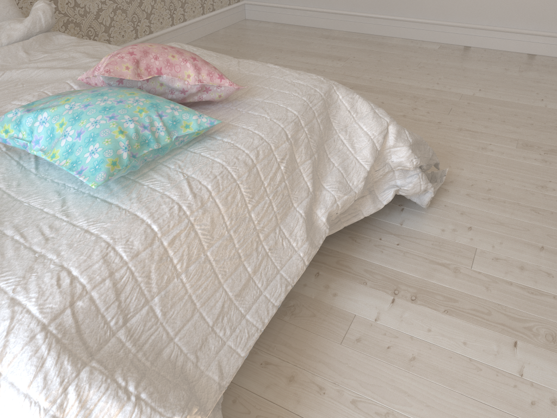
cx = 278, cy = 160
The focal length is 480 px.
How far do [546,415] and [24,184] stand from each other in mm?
1246

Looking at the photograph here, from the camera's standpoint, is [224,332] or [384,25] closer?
[224,332]

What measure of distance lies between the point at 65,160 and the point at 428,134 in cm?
174

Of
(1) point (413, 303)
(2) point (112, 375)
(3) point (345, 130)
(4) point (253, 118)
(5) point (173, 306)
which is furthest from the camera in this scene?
(3) point (345, 130)

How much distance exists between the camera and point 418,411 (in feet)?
3.57

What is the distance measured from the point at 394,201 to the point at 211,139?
896 mm

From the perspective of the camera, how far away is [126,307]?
0.81 m

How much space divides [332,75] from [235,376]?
84.4 inches

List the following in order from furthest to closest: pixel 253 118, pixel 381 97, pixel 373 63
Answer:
pixel 373 63, pixel 381 97, pixel 253 118

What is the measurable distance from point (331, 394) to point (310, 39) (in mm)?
2949

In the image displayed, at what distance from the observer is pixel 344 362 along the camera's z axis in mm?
1199

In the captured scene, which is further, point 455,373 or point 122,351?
point 455,373

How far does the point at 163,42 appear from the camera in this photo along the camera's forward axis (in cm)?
338

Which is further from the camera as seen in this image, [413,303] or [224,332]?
[413,303]

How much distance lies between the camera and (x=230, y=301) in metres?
0.99

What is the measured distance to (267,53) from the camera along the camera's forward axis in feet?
11.1

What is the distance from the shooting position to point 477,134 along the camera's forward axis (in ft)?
7.44

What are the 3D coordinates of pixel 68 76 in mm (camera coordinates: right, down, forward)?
(-701, -281, 1605)

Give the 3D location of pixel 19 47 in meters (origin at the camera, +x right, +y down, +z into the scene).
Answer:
(-0.96, -0.42, 1.77)

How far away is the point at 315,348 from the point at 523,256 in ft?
2.50

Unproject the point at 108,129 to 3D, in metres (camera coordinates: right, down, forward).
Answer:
(-0.34, -0.06, 0.97)

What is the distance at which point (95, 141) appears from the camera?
946mm

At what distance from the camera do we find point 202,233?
0.97 meters
